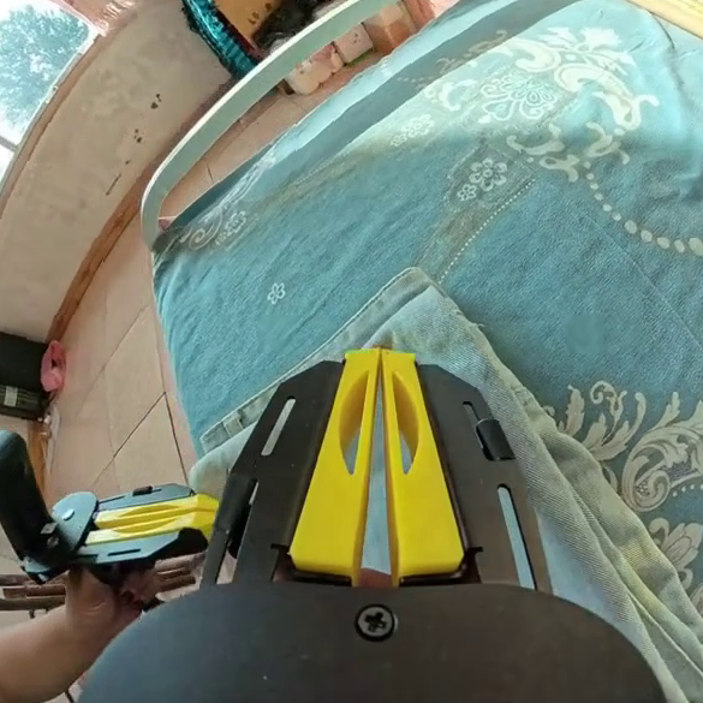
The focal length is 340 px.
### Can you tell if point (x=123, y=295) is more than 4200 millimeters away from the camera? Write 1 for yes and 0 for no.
0

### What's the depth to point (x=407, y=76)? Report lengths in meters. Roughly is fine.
0.52 meters or so.

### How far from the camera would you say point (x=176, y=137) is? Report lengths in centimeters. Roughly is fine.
290 centimeters from the camera.

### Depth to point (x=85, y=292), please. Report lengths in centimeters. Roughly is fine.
354 centimeters, roughly.

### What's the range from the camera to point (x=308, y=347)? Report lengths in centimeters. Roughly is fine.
Looks like 45 centimeters.

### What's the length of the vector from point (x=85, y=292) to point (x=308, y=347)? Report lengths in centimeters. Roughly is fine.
The distance is about 461 centimeters.

